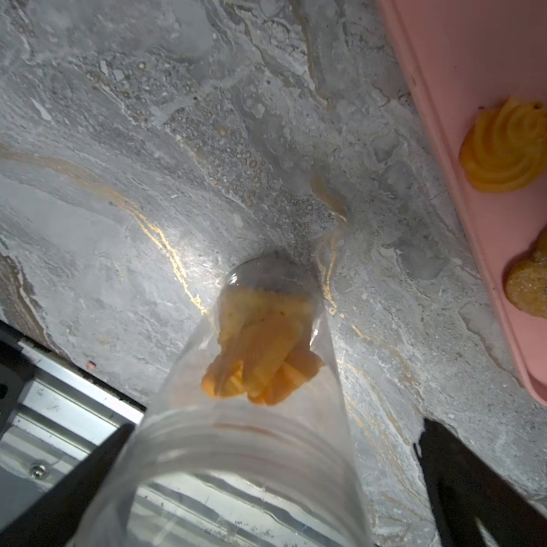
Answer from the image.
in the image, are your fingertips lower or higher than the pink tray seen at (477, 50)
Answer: In the image, the fingertips appear lower than the pink tray seen at (477, 50).
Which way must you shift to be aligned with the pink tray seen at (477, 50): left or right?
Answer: Hmm, right.
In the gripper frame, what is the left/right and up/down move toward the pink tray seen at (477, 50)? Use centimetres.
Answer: The gripper should go 8.7 centimetres right and 10.8 centimetres up.
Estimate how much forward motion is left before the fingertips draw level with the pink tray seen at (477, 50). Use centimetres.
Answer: About 10.3 centimetres.
